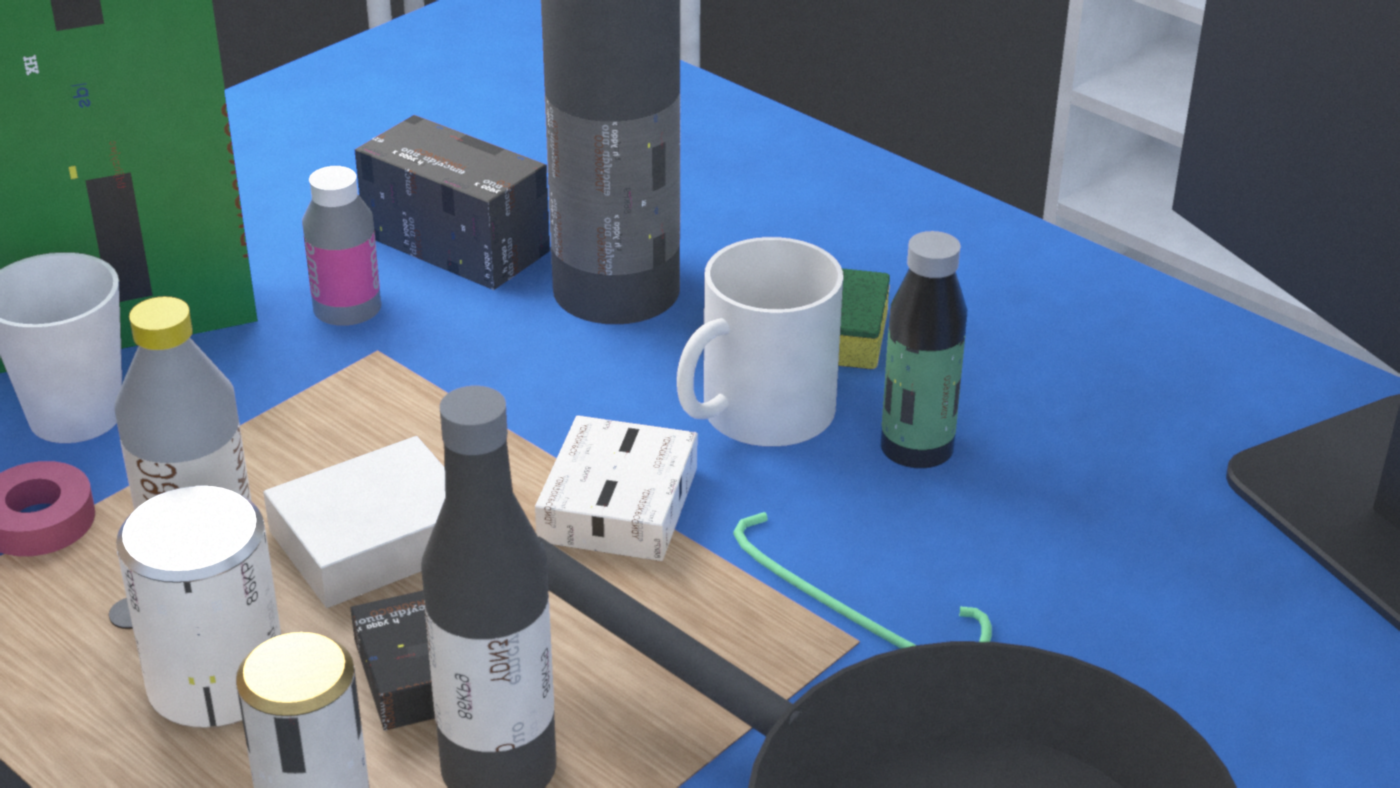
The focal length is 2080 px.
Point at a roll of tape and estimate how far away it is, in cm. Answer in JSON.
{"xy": [48, 521], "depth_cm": 120.1}
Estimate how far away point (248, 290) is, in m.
1.386
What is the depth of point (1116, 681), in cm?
106.7
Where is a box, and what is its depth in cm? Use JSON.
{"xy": [617, 488], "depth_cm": 121.5}
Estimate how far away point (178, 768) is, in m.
1.072
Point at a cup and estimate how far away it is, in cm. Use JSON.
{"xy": [65, 354], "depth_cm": 124.6}
